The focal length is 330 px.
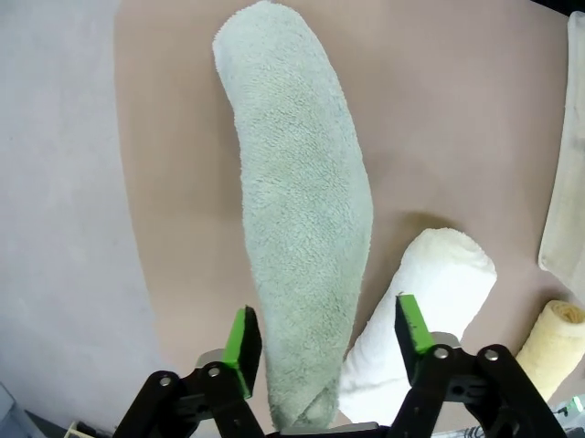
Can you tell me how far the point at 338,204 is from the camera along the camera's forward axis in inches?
5.35

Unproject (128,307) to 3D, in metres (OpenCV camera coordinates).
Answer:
(-0.744, 0.390, 1.355)

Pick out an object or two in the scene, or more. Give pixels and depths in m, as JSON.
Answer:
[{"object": "mint towel", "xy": [302, 237], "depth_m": 0.127}]

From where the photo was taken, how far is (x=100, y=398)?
1732 millimetres

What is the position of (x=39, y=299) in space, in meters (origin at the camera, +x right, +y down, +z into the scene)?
(-1.390, 0.426, 1.420)

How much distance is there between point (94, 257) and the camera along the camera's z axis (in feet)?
4.139

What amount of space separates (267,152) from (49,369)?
2.492 m

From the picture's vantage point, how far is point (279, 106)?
0.157 meters

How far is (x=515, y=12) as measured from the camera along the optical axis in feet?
0.648

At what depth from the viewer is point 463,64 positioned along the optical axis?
22.5 centimetres

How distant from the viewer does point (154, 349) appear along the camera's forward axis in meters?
1.451

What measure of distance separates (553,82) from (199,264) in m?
0.389

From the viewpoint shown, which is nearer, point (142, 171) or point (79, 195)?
point (142, 171)

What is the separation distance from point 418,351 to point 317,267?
4.8 centimetres

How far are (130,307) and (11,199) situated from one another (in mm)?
810

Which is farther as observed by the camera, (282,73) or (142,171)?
(142,171)

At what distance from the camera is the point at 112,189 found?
1.125 metres
